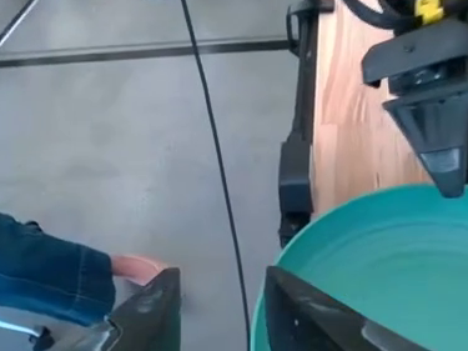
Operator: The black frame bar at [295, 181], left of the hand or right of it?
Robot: Easy: right.
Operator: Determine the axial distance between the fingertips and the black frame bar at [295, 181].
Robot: About 206 millimeters.
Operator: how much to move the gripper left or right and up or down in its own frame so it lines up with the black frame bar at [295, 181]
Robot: Move 73 millimeters right and 31 millimeters down.
